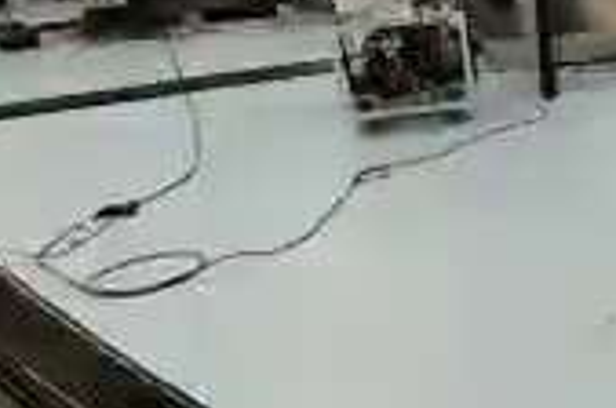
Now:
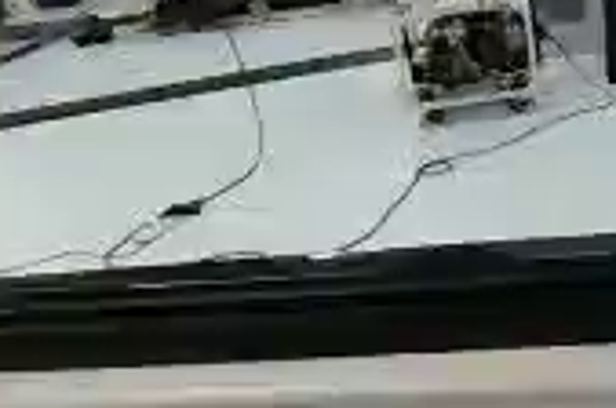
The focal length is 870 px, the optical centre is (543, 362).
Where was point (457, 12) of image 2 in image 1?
[395, 25]
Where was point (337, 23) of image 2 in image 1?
[273, 35]
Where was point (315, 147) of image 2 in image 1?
[251, 154]
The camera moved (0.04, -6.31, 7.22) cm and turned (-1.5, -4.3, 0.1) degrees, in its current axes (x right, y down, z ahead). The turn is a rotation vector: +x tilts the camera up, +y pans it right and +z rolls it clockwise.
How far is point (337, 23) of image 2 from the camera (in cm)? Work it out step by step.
In image 1: (273, 35)
Lens distortion: small
Without the rotation = (273, 35) rotated by (1.5, 4.3, -0.1) degrees = (340, 16)
Parallax in y = 16 - 23 = -7 px, too small to triangulate
Estimated depth: about 528.9 cm
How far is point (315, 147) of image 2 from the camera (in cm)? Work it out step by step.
In image 1: (251, 154)
Lens distortion: small
Without the rotation = (251, 154) rotated by (1.5, 4.3, -0.1) degrees = (320, 135)
Parallax in y = 135 - 147 = -12 px
Pixels from centre = 135 - 362 = -227 px
Depth = (focal length * move down - pixels from centre * move ahead) / parallax = (870 * (-6.31) - (-227) * 7.22) / (-12) = (-5489.7 - (-1638.94)) / (-12) = -3850.76 / (-12) = 320.9 cm
